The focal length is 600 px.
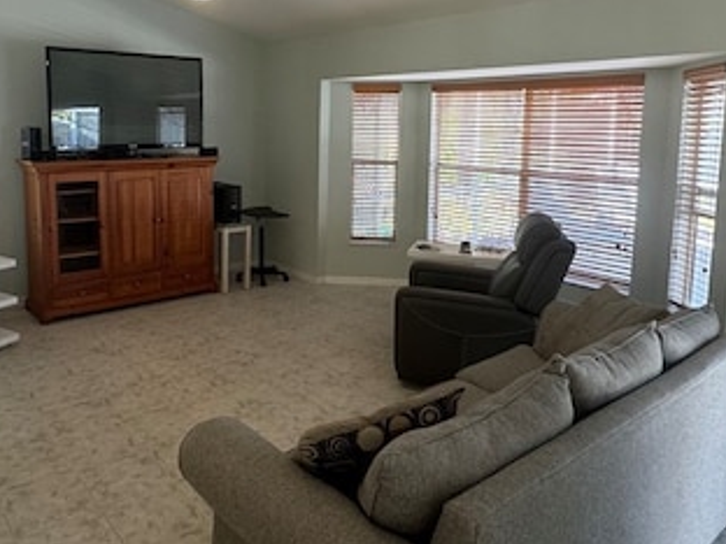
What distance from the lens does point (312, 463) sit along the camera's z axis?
5.51 ft

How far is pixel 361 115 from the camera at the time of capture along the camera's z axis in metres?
5.75

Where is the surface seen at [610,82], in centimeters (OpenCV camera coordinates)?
(178, -142, 450)

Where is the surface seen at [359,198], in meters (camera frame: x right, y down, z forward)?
(-0.07, -0.76, 5.96)

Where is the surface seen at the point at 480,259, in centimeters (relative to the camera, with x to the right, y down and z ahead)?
(83, -14, 463)

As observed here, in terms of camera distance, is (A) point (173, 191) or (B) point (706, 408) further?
(A) point (173, 191)

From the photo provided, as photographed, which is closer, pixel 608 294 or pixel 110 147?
pixel 608 294

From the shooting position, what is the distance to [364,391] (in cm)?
380

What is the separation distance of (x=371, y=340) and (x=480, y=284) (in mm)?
947

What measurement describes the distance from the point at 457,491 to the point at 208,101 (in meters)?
5.12

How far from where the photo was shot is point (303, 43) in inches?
221

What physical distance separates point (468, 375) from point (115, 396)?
2.02m

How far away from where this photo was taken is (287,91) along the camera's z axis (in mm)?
5905

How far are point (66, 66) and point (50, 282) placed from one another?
5.67 feet

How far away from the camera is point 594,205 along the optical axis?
15.8ft

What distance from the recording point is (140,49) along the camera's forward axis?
16.9 feet

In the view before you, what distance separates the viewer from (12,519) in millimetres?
2486

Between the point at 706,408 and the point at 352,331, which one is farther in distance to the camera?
the point at 352,331

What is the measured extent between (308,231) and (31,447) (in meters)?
3.51

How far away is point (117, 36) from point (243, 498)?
470cm

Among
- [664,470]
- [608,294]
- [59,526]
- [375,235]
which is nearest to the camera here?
[664,470]

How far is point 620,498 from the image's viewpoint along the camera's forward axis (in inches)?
73.2

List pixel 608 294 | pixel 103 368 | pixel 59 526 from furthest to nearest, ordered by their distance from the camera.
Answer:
pixel 103 368, pixel 608 294, pixel 59 526
